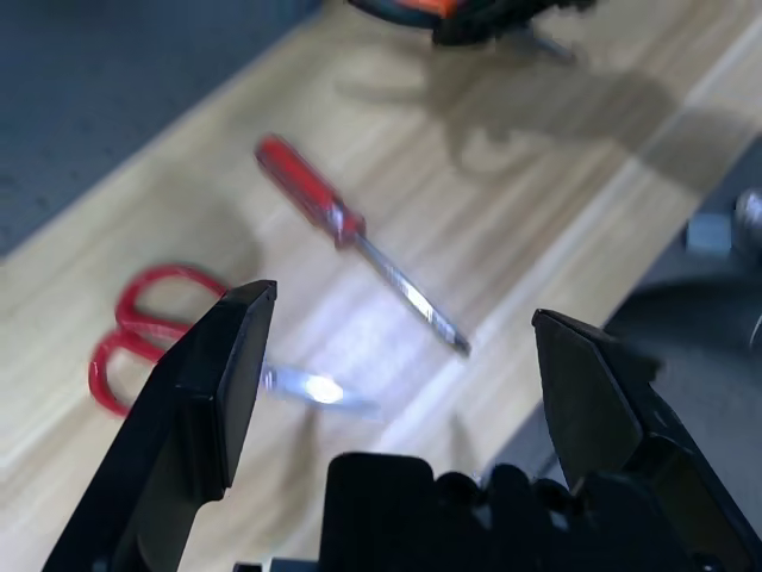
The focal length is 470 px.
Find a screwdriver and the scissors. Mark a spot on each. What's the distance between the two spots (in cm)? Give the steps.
Screwdriver: pixel (313, 196), depth ≈ 28.8 cm
Scissors: pixel (136, 328), depth ≈ 28.2 cm
Offset across the image ≈ 13.4 cm
Depth offset = 28.8 − 28.2 = 0.6 cm
Distance = √(offset across the image² + depth offset²) = √(13.4² + 0.6²) = 13.4 cm
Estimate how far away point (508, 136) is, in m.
0.31
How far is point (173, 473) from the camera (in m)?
0.07
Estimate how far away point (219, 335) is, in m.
0.09
